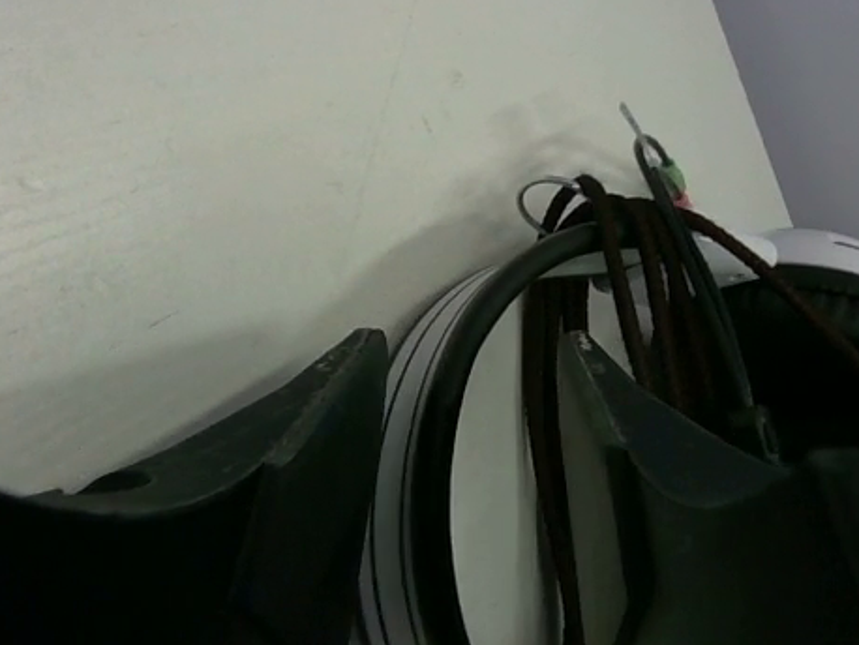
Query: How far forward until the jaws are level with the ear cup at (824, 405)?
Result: Approx. 2.1 centimetres
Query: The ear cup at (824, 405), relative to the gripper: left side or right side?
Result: Right
